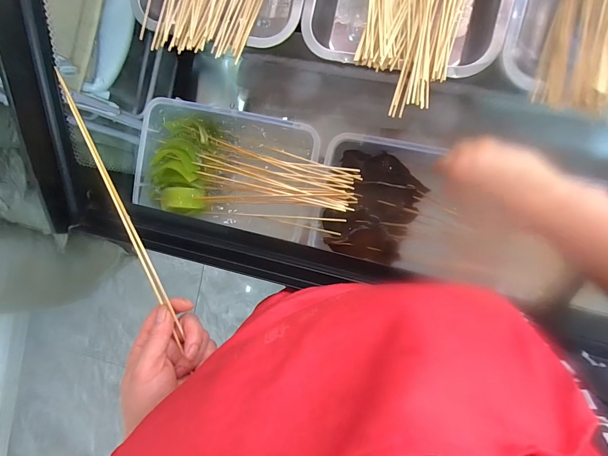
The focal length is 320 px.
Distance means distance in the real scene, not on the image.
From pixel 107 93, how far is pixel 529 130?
0.844 m

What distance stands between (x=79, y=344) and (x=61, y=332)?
0.298ft

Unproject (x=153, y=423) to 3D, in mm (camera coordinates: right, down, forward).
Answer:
(-93, 121, 198)

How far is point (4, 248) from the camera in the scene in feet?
3.258

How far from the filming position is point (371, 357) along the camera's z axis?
16.4 cm

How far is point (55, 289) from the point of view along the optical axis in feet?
3.833

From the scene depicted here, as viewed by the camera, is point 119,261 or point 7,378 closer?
point 119,261

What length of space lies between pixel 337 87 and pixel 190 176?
25.8 cm

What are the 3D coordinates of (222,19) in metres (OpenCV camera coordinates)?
(-0.092, -0.236, 0.362)

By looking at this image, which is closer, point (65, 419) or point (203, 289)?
point (203, 289)

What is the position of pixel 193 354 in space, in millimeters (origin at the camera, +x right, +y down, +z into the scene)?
(-100, 115, 291)

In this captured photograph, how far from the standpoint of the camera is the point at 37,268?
42.02 inches

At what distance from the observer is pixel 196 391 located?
0.199 metres

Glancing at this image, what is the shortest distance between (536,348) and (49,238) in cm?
125.9

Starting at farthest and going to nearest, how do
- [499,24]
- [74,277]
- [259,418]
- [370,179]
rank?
[74,277]
[370,179]
[499,24]
[259,418]

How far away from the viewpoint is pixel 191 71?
0.529 metres

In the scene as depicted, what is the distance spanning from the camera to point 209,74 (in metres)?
0.543

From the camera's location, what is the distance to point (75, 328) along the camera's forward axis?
1.371 m

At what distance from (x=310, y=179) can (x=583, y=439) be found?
1.116ft

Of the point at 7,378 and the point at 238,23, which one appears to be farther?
the point at 7,378

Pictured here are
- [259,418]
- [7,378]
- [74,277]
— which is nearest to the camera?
[259,418]

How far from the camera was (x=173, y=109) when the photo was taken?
0.433m

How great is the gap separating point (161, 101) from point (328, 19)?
0.791ft
